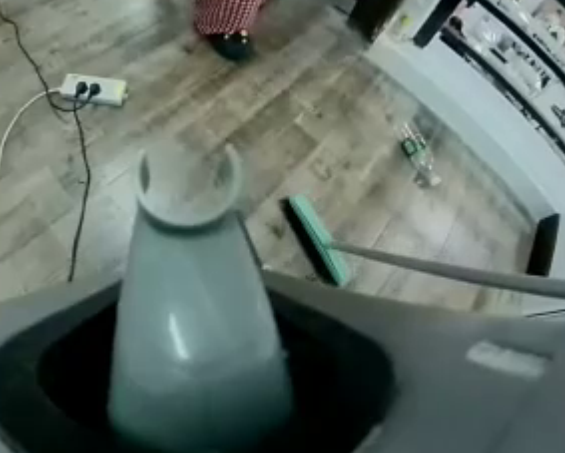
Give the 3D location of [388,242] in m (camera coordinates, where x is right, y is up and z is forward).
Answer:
(0.298, -0.052, 0.918)

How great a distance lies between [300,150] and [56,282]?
0.741 metres

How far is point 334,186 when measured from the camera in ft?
2.954

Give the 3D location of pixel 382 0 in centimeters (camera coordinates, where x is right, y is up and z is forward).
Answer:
(43.1, 77.4, 94.6)

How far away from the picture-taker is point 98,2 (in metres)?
0.766

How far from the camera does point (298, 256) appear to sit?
2.686ft

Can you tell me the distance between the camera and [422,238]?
96.2 cm

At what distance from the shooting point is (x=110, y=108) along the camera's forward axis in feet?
2.352

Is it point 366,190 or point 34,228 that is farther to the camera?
point 366,190

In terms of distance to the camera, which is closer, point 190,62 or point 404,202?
point 190,62

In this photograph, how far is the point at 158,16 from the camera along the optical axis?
838 millimetres

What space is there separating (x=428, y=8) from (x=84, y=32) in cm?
125.8

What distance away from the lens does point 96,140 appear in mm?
688

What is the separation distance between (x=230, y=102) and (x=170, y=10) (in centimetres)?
47.6

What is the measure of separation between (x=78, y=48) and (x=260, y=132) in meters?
0.681

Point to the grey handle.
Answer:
(194, 318)

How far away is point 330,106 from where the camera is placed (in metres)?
0.967

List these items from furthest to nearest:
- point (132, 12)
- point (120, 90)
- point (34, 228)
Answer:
point (132, 12) → point (120, 90) → point (34, 228)
